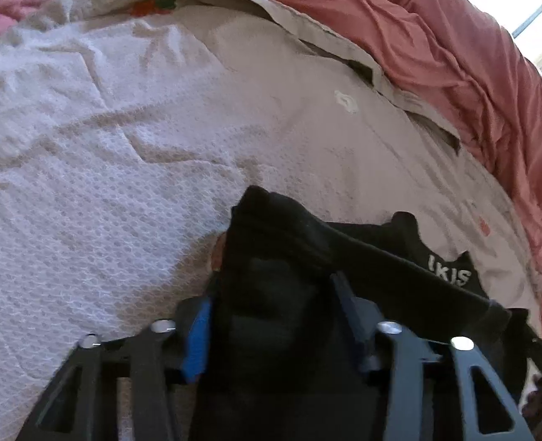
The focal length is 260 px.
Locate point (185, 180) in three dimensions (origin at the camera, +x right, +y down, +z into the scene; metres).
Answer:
(-0.049, -0.023, 0.141)

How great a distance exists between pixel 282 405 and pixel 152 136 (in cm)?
16.2

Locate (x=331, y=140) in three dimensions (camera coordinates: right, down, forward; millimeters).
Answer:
(55, -72, 219)

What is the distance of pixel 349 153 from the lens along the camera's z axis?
0.225 meters

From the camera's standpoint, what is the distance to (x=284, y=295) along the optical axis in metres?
0.112

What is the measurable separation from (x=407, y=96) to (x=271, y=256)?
405 millimetres

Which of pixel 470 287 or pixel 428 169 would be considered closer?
pixel 470 287

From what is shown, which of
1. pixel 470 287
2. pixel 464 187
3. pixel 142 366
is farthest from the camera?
pixel 464 187

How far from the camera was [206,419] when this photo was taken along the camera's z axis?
8.2 cm

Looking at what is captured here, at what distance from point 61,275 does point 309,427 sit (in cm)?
12.8

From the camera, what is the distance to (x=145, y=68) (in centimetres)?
15.9

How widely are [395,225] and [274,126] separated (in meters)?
0.125

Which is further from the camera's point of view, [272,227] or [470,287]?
[470,287]

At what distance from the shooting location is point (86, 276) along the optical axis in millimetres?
95

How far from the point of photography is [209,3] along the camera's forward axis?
212 mm

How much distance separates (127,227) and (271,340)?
0.289 ft

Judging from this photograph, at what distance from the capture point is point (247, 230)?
115 mm

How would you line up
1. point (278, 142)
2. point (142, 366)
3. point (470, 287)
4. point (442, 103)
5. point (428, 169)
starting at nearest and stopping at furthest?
point (142, 366), point (278, 142), point (470, 287), point (428, 169), point (442, 103)

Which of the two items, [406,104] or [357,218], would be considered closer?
[357,218]

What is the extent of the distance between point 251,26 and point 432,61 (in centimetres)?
34.7

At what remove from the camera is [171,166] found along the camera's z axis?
0.140 metres

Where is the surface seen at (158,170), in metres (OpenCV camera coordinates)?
(-0.064, -0.028, 0.135)

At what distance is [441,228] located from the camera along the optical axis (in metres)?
0.257
